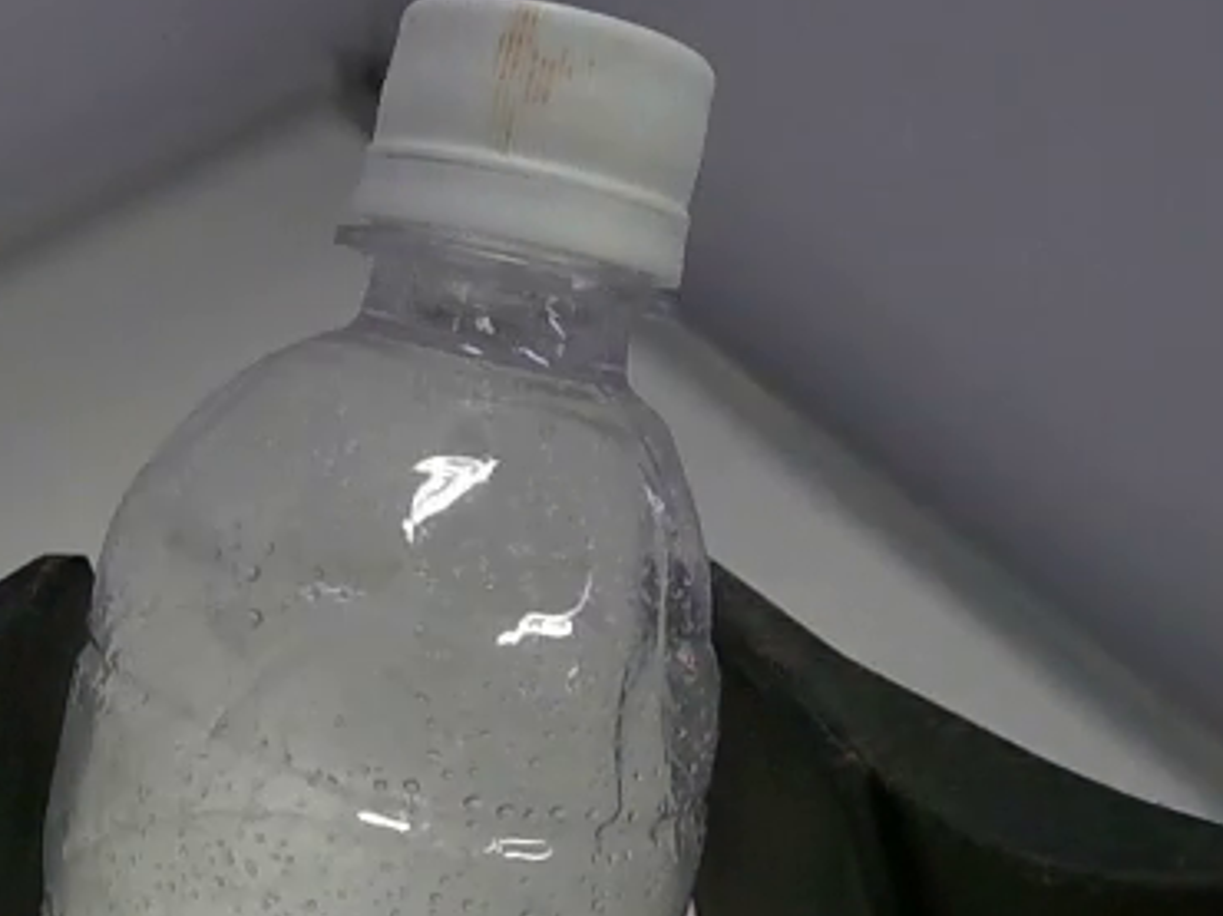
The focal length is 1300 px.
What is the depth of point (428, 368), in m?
0.111
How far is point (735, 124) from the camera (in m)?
0.652
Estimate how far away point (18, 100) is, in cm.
64.3
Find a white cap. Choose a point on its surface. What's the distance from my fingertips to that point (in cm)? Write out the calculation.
Where the fingertips would meet: pixel (371, 583), depth: about 14.9 cm
White cap: pixel (533, 124), depth: about 10.5 cm
Forward = object depth - fingertip depth = 10.5 - 14.9 = -4.4 cm
Right of the fingertips: about 1.5 cm
Down from the fingertips: about -4.2 cm
Total distance = sqrt(forward^2 + right^2 + down^2) = sqrt((-4.4)^2 + 1.5^2 + (-4.2)^2) = 6.3 cm
